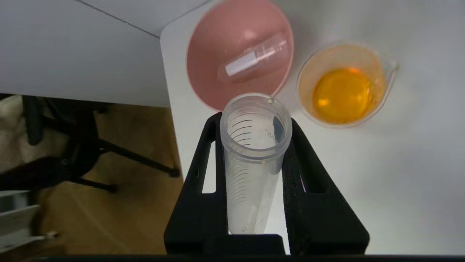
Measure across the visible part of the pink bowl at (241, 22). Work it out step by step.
Actual span ≈ 14.7 cm
Edges: (186, 65), (292, 36)
Apparent span = sqrt((292 - 186)^2 + (65 - 36)^2) = 110 px
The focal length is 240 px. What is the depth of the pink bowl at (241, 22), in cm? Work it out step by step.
Distance = focal length * actual span / apparent span = 240 * 14.7 / 110 = 32.1 cm
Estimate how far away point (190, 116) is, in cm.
42.5
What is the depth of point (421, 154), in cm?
27.2
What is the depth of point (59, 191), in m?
2.019
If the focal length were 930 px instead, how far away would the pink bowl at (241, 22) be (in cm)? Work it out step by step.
Distance = focal length * actual span / apparent span = 930 * 14.7 / 110 = 124.3 cm
